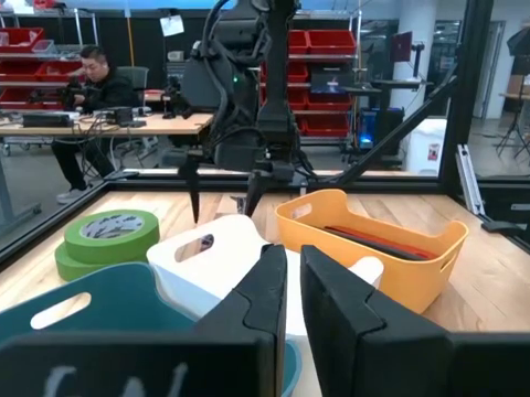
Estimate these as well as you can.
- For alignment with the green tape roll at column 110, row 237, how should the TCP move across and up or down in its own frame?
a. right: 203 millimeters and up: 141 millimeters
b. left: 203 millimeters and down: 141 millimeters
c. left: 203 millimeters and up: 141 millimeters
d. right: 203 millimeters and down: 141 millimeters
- b. left: 203 millimeters and down: 141 millimeters
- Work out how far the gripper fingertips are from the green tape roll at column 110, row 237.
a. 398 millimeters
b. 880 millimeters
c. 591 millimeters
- a. 398 millimeters
